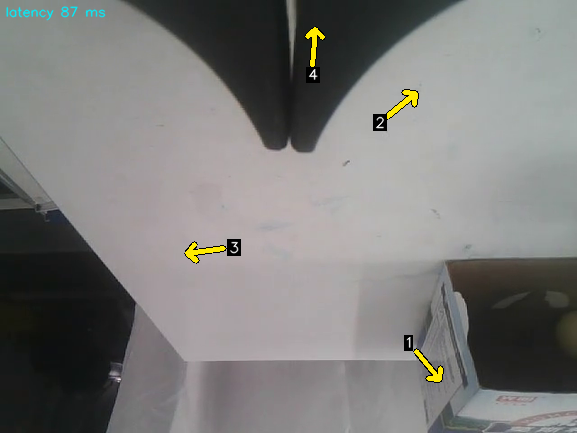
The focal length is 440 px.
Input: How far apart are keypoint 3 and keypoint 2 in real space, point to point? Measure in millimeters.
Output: approx 277 mm
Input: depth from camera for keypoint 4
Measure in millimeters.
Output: The depth is 65 mm.
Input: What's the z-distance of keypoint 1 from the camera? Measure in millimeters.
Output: The depth is 522 mm.
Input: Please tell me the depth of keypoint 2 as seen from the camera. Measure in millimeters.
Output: I'd say 297 mm.
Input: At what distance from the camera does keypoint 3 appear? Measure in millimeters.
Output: 465 mm or so.
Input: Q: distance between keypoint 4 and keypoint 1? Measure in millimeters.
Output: Best guess: 527 mm.
